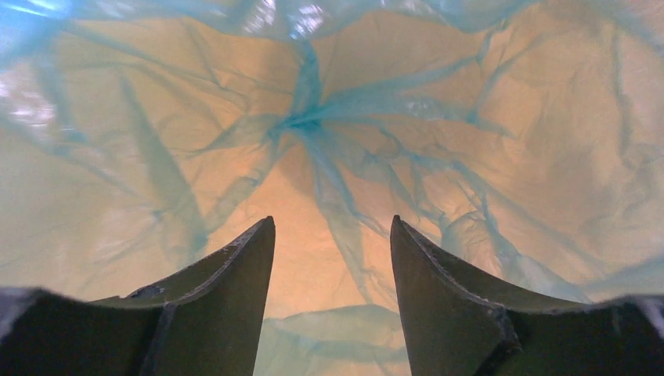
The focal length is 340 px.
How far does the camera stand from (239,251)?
10.2 centimetres

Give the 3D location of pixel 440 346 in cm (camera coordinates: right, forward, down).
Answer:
(2.5, 8.1, 3.8)

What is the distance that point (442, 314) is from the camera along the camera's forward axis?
80 mm

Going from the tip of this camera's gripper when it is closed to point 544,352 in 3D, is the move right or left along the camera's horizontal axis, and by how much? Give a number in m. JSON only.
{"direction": "right", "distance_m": 0.031}

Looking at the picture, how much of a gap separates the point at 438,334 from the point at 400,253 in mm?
46

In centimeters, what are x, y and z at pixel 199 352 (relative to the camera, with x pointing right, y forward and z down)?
(-2.8, 6.8, 3.3)

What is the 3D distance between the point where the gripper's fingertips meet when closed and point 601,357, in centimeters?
11.6

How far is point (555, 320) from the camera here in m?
0.043

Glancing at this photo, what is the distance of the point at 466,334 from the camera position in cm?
6.6

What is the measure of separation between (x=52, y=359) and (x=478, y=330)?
0.203 feet

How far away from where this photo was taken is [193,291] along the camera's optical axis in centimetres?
7.4

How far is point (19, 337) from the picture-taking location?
0.032 m

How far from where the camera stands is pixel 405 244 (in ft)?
0.389

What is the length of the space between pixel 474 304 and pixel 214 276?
60mm

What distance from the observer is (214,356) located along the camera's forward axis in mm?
76

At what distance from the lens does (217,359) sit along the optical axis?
78 mm

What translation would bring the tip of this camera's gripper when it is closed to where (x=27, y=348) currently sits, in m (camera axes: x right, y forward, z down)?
(-0.029, -0.116, -0.001)

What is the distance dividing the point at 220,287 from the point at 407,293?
0.064 metres

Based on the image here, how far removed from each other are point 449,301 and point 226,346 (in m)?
0.055

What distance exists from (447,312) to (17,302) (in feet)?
0.241

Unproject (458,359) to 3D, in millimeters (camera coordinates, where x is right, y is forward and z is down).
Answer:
(26, 70, 36)
